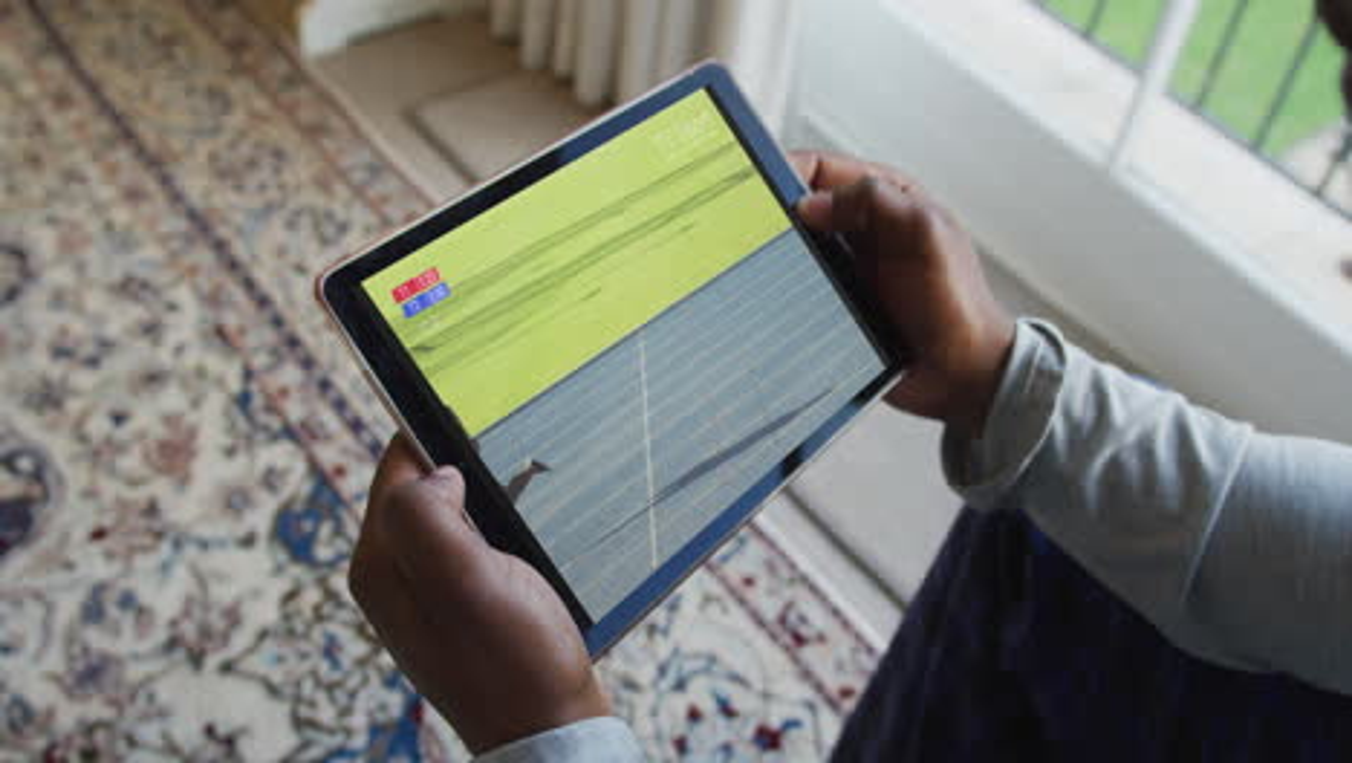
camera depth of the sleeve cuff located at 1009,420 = 0.66 m.
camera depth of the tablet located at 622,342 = 0.63 m.
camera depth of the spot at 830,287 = 0.69 m.
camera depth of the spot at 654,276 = 0.64 m.
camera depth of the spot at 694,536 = 0.64 m.
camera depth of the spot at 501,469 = 0.60 m.
